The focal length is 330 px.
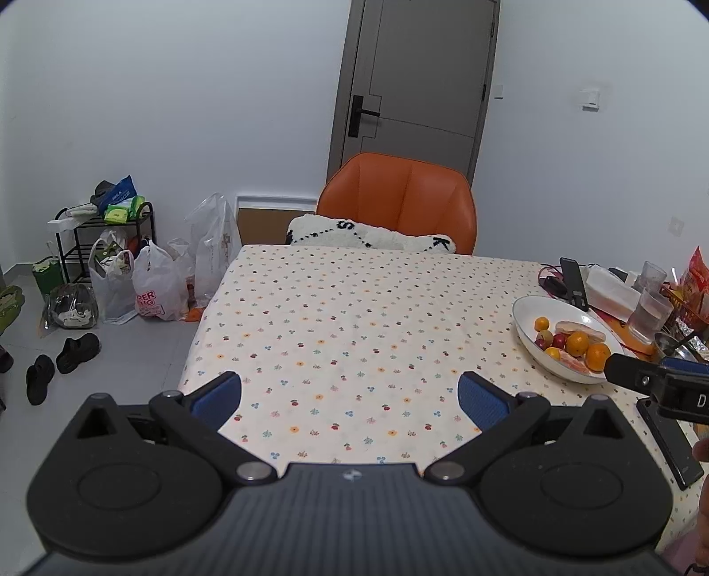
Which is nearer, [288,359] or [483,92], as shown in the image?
[288,359]

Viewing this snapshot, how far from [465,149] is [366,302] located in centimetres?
170.4

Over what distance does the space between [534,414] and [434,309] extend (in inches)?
16.33

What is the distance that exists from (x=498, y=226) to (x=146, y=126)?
2015 mm

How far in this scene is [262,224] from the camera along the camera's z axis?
1.716 m

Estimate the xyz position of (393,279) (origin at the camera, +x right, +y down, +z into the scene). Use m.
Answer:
(0.069, -0.028, 0.555)

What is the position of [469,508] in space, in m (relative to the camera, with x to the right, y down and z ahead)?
(0.021, 0.038, 0.047)

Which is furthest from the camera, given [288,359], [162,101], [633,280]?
[162,101]

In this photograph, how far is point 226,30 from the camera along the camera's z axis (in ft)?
3.921

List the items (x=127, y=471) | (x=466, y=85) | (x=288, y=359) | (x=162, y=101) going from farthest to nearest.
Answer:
(x=466, y=85), (x=162, y=101), (x=288, y=359), (x=127, y=471)

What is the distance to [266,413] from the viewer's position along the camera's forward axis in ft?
0.932

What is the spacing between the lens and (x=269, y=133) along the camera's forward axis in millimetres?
1555

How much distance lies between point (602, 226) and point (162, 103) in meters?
2.138

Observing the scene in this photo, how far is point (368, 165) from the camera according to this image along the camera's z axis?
96.9 centimetres

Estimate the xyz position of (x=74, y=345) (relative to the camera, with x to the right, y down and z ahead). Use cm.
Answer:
(-124.6, 22.1, 107.4)

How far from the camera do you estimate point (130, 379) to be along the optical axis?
1123 mm

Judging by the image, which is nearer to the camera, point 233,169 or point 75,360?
point 75,360

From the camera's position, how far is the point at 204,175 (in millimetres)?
1592

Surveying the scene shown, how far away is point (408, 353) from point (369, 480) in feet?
1.117

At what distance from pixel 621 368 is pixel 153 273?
1.576m

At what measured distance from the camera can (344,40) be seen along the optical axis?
53.13 inches

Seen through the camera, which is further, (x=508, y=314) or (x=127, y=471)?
(x=508, y=314)

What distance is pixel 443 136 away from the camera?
1711 mm
